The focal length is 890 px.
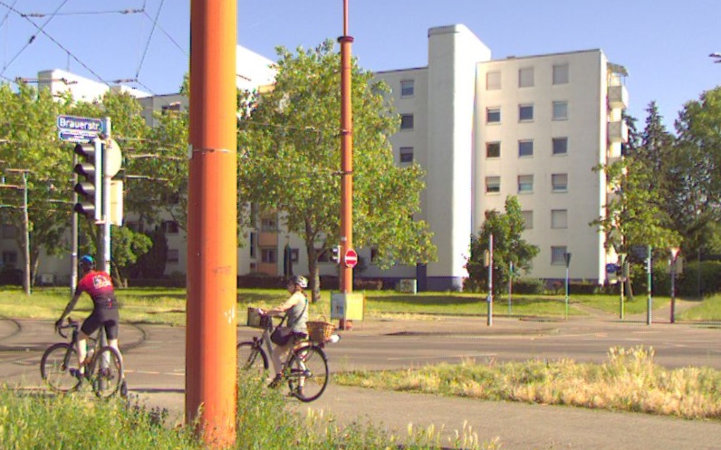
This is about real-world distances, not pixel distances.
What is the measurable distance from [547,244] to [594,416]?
64259 mm

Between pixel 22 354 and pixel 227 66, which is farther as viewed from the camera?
pixel 22 354

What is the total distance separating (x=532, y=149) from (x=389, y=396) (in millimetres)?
64221

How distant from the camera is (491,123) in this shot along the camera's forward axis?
247ft

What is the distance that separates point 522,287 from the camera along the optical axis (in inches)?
2524

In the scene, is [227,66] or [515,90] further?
[515,90]

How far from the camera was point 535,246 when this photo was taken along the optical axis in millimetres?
73402

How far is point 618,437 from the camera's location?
878 cm

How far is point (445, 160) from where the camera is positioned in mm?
72129

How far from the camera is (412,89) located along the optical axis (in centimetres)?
7799

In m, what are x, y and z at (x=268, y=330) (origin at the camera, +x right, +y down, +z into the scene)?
(-1.26, 1.37, 11.99)

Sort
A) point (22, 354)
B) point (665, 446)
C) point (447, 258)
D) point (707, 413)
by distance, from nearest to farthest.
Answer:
point (665, 446) → point (707, 413) → point (22, 354) → point (447, 258)

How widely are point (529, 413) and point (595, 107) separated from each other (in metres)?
65.3

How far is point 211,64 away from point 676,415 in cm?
659

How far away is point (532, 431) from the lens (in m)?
9.20

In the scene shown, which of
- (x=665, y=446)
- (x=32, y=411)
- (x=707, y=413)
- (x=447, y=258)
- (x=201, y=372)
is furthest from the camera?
(x=447, y=258)

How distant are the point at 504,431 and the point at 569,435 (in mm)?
631

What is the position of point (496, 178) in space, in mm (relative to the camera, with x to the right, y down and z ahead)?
(10898, -3575, 74794)

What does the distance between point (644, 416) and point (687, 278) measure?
59.1m

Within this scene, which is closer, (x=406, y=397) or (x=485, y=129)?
(x=406, y=397)

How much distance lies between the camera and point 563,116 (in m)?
73.2

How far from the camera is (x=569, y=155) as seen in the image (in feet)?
239

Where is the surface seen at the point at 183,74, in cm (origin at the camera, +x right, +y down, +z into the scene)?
(-153, -124, 760)
